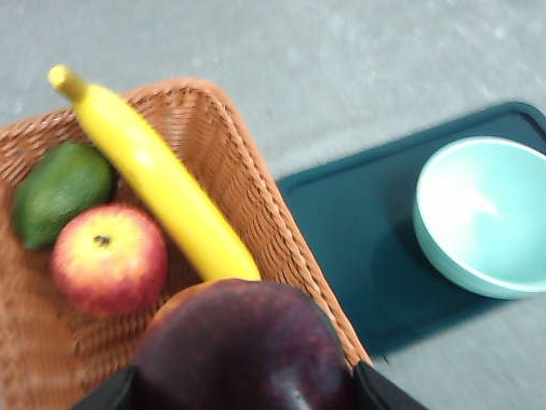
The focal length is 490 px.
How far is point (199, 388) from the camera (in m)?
0.100
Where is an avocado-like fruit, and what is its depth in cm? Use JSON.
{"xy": [62, 194], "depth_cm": 32.5}
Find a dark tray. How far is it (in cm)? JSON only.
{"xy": [359, 249], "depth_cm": 38.7}
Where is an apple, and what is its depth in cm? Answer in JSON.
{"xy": [108, 259], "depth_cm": 28.9}
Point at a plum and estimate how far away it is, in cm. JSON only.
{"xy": [245, 409], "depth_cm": 9.7}
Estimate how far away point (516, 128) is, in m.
0.451
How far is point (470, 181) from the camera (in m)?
0.394
